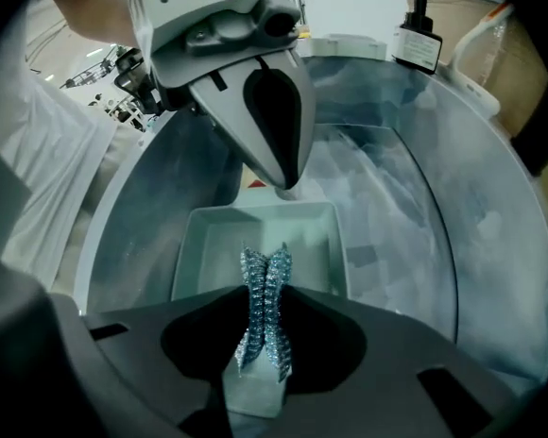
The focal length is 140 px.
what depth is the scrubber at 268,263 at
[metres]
Its depth is about 0.111 m.

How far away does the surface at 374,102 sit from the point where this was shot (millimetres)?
Roughly 186 mm.

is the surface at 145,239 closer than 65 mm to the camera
no

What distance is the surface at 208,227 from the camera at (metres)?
Close to 0.178 m.

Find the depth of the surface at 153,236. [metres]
Roughly 0.104 m.

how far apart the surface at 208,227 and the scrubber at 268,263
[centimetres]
~11.0 cm

